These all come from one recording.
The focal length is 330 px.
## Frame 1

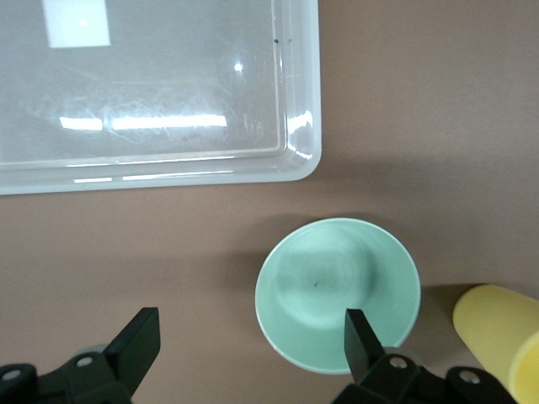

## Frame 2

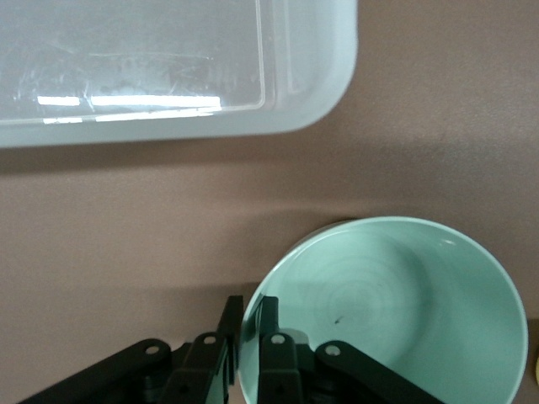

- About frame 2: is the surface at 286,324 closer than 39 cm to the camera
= yep
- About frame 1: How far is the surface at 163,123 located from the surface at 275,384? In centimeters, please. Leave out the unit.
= 24.7
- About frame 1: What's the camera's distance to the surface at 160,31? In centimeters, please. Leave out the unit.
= 24.5
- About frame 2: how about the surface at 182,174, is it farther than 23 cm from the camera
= nope
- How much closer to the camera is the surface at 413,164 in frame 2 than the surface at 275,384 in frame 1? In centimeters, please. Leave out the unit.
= 13.0
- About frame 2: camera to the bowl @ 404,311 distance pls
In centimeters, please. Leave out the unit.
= 17.8
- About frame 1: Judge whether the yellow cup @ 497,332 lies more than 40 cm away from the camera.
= nope
